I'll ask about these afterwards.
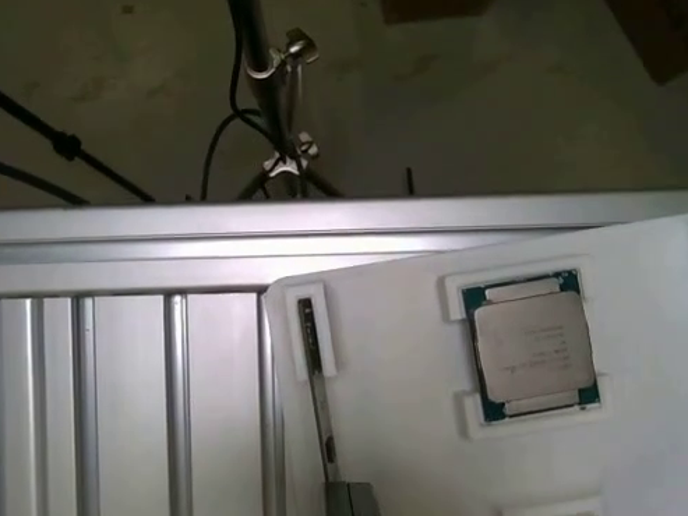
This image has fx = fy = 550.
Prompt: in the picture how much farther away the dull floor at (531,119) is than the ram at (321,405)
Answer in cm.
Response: 92 centimetres

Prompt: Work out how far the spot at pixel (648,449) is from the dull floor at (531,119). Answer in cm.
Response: 99 centimetres

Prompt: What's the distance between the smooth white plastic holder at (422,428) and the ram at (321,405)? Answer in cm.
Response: 5 centimetres

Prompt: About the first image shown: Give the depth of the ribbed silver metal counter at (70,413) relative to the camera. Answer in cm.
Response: 22 centimetres

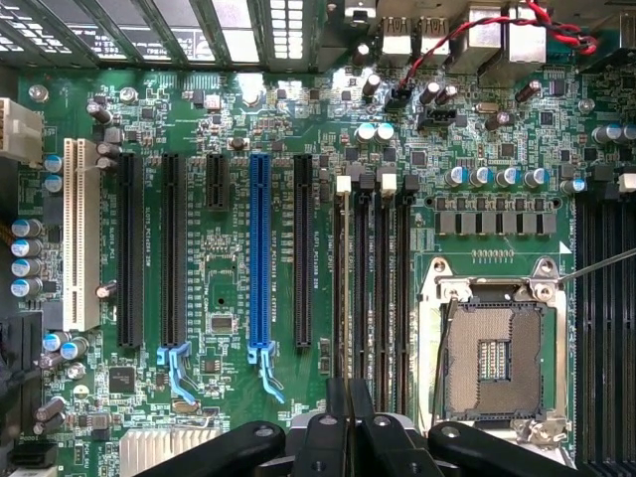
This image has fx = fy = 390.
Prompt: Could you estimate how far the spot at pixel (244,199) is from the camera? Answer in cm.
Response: 19 centimetres

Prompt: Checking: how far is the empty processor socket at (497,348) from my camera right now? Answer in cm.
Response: 20 centimetres

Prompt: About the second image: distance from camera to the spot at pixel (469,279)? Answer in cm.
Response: 19 centimetres

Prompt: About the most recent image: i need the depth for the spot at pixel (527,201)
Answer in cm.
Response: 20 centimetres

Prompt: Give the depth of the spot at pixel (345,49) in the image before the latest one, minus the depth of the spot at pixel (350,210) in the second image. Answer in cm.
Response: 92 centimetres

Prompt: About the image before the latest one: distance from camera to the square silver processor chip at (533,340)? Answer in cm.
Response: 21 centimetres

